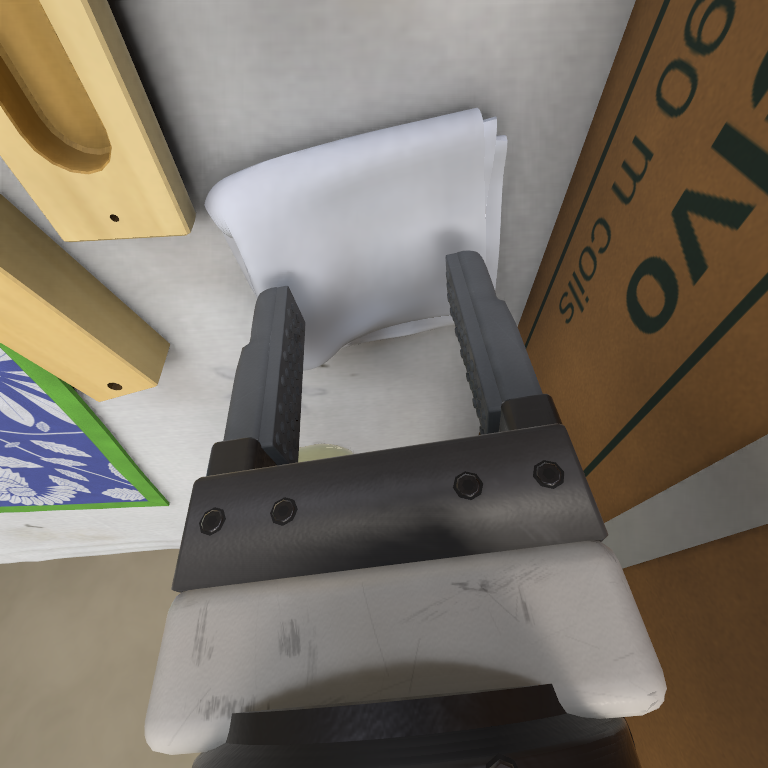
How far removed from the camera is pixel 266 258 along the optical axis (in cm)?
12.7

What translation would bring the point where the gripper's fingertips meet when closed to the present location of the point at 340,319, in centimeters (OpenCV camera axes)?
(-1.3, 0.4, 3.1)

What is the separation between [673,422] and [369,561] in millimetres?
79

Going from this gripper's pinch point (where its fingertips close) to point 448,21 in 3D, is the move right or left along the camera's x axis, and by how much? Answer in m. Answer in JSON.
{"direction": "right", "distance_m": 0.020}

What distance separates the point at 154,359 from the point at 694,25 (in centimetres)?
19.1

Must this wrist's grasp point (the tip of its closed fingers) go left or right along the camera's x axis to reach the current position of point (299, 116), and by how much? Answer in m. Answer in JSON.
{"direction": "left", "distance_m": 0.019}

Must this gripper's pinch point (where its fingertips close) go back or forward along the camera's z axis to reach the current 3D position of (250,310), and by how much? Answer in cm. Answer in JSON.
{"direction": "forward", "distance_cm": 4.2}

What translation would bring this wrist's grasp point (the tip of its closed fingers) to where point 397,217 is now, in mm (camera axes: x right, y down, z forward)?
(9, -24, 2)

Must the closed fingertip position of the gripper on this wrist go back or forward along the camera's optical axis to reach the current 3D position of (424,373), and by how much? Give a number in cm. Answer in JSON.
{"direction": "forward", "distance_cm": 8.7}

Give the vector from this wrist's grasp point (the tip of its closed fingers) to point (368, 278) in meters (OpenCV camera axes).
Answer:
(-0.002, -0.010, 0.023)

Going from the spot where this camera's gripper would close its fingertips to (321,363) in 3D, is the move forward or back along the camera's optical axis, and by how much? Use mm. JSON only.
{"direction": "forward", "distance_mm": 39}

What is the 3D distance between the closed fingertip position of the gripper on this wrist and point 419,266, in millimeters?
29

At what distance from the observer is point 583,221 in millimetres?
127

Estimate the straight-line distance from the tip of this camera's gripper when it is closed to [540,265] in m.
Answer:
0.08

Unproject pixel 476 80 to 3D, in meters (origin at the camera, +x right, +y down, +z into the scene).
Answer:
(0.025, -0.082, 0.109)

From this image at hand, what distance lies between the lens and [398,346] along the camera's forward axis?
0.19 m

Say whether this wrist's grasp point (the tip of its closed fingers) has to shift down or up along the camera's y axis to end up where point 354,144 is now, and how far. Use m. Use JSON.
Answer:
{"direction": "up", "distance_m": 0.037}

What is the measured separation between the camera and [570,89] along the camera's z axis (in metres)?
0.11

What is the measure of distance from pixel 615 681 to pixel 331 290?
128 mm

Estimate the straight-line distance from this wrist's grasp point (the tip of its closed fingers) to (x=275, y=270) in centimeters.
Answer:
3.2
